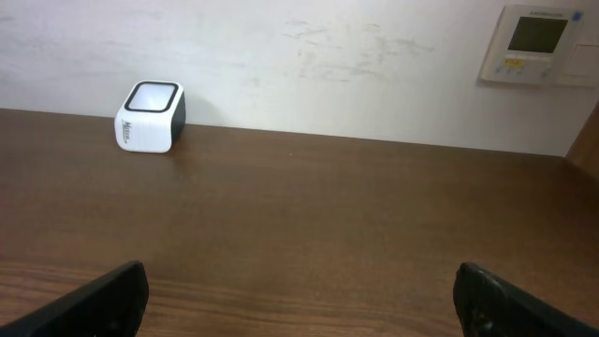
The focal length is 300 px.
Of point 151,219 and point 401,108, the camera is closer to point 151,219.
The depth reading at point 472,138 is 621 millimeters.
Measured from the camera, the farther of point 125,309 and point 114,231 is point 114,231.
